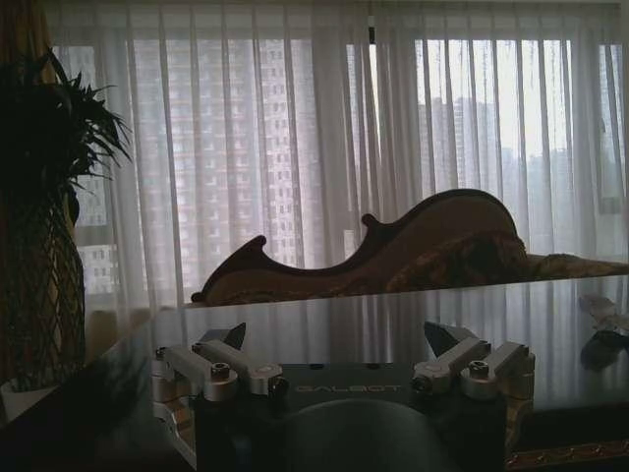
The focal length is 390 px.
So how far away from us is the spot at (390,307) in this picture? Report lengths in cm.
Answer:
60.1
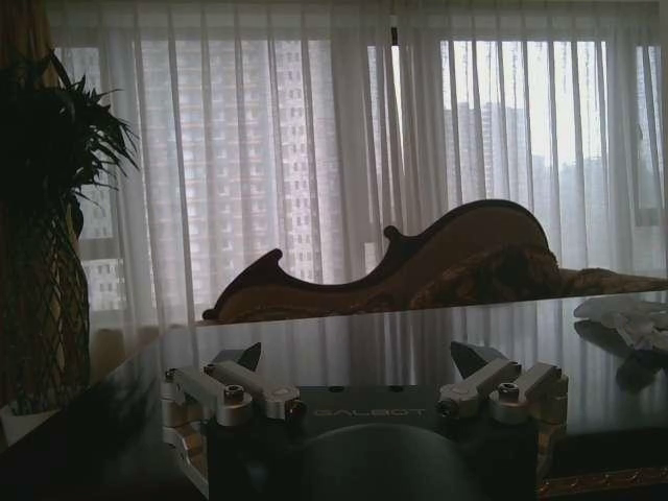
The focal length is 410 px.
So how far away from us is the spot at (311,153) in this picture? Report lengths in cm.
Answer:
245.5
